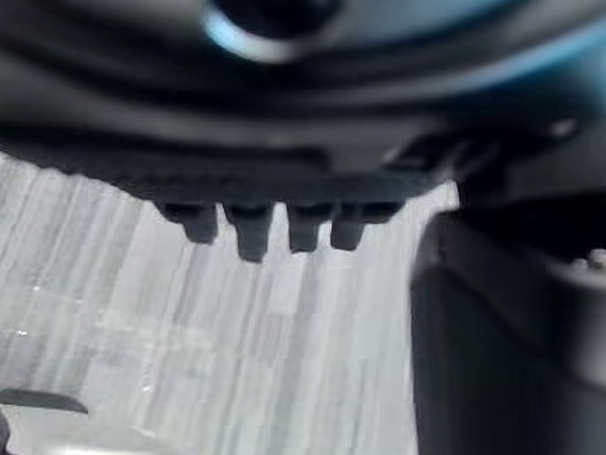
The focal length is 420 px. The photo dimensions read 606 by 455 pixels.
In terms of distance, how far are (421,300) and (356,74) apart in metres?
0.04

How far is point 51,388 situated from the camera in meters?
0.51

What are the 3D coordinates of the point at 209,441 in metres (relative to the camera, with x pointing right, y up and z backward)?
(-0.141, -0.324, -0.595)

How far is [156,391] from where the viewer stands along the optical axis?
57.6 cm

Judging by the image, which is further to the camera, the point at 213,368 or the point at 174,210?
the point at 213,368

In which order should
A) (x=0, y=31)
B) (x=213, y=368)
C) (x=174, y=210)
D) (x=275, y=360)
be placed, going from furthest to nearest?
(x=275, y=360), (x=213, y=368), (x=174, y=210), (x=0, y=31)

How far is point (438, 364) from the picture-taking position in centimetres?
5.9

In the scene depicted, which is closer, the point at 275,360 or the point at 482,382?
the point at 482,382

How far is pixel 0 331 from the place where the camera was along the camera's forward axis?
0.51 meters

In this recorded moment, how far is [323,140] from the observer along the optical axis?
2.23 inches

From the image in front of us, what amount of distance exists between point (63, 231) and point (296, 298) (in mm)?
380

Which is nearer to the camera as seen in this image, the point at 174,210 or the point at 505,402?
the point at 505,402

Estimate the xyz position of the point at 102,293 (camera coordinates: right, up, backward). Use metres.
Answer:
(-0.288, -0.096, -0.584)

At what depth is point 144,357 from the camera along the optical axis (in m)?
0.58

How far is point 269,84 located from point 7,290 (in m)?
0.62

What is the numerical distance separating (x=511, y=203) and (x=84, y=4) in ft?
0.19

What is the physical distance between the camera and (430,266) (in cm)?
6.7

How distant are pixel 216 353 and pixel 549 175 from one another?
25.12 inches

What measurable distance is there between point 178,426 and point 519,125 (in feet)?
2.10

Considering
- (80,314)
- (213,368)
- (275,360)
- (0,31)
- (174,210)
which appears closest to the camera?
(0,31)

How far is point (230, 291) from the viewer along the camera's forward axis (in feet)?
2.23

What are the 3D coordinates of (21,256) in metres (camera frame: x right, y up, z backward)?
(-0.382, -0.041, -0.552)

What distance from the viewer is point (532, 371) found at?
0.05 metres
